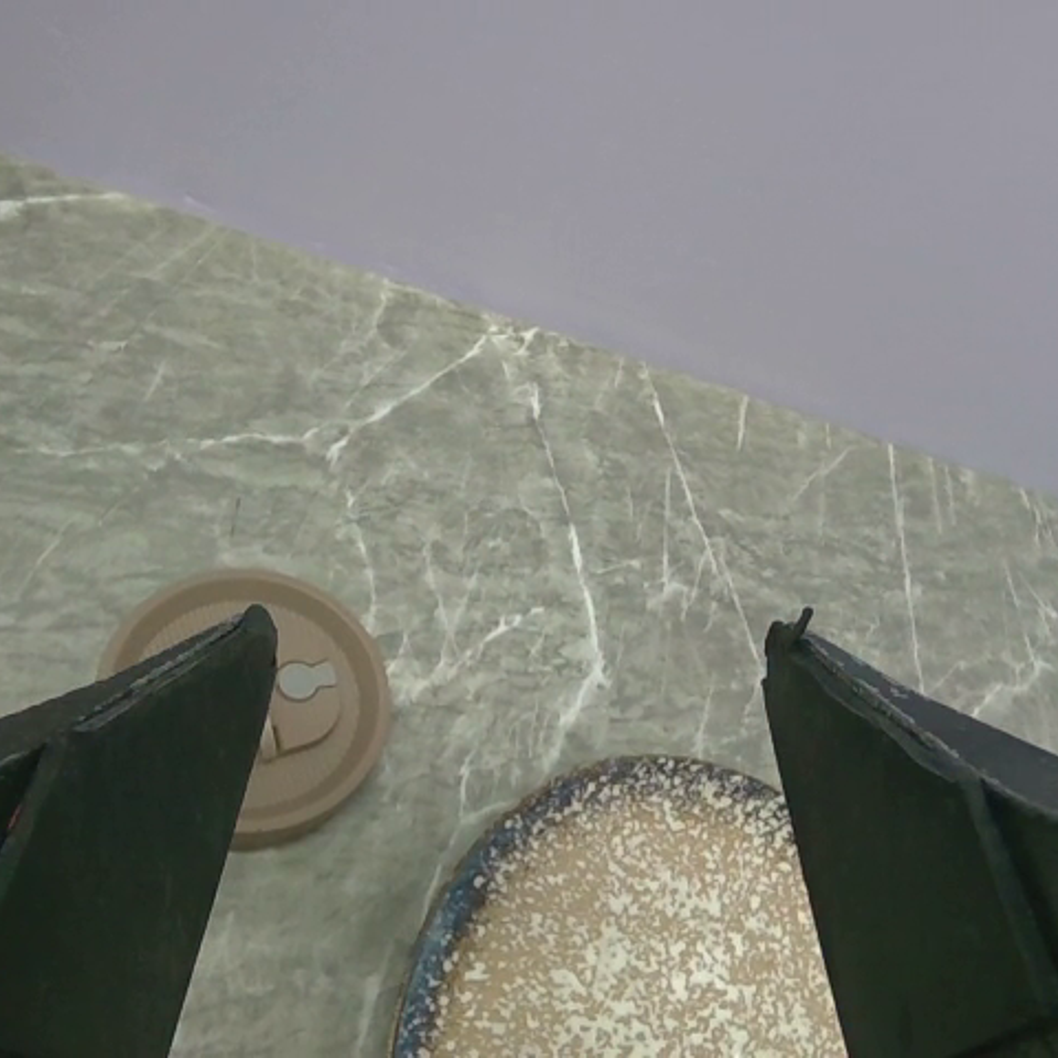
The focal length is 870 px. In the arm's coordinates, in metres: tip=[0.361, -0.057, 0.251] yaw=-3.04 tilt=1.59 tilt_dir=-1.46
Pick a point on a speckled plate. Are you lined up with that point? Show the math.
Speckled plate: pixel (629, 915)
Spot straight below the gripper: (254, 960)
Error right in the image ≈ 0.152 m
Error up in the image ≈ 0.035 m
Image right, in the arm's axes = (cos(yaw), sin(yaw)) = (cos(-3.04), sin(-3.04)) = (-0.995, -0.101)
Image up, in the arm's axes = (-sin(yaw), cos(yaw)) = (0.101, -0.995)
Move = error right * image right + error up * image up = 0.152 * (-0.995, -0.101) + 0.035 * (0.101, -0.995) = (-0.148, -0.050) m
Goal = tip + move = (0.361, -0.057) + (-0.148, -0.050) = (0.213, -0.107) m
Length of the move = sqrt((-0.148)^2 + (-0.050)^2) = 0.156 m
Lined up (within 0.02 m)? 0.156 >= 0.02, so no
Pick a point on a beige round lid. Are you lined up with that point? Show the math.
Beige round lid: pixel (329, 706)
Spot straight below the gripper: (254, 960)
Error right in the image ≈ 0.006 m
Error up in the image ≈ 0.095 m
Image right, in the arm's axes = (cos(yaw), sin(yaw)) = (cos(-3.04), sin(-3.04)) = (-0.995, -0.101)
Image up, in the arm's axes = (-sin(yaw), cos(yaw)) = (0.101, -0.995)
Move = error right * image right + error up * image up = 0.006 * (-0.995, -0.101) + 0.095 * (0.101, -0.995) = (0.004, -0.095) m
Goal = tip + move = (0.361, -0.057) + (0.004, -0.095) = (0.365, -0.152) m
Length of the move = sqrt(0.004^2 + (-0.095)^2) = 0.095 m
Lined up (within 0.02 m)? 0.095 >= 0.02, so no
